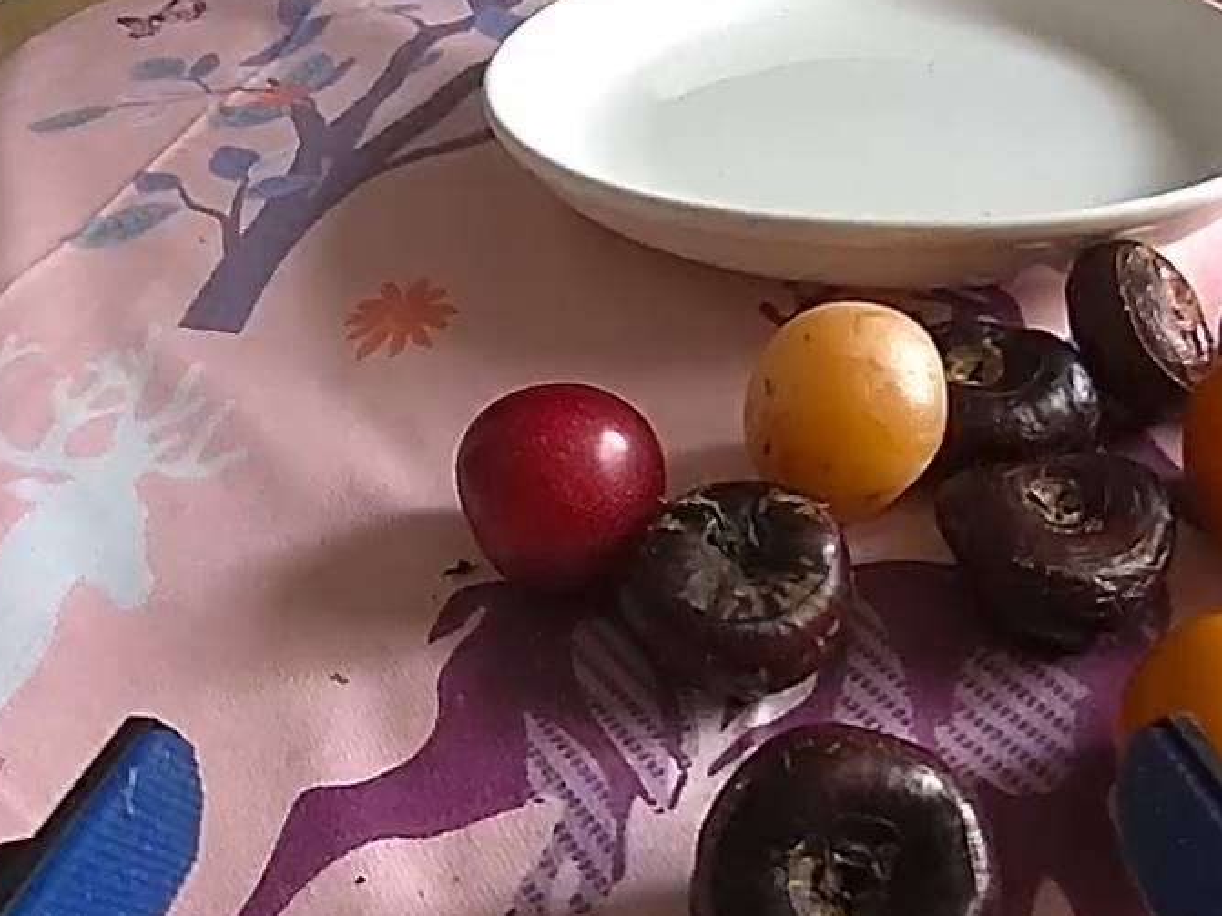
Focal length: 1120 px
<question>How far is the white plate from me, looking through this camera in millimetres? Answer in JSON.</question>
<answer>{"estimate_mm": 360}</answer>
<question>To pick up the yellow fruit at 849,381, how wide is it across in millimetres? Answer in JSON.</question>
<answer>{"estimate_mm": 38}</answer>
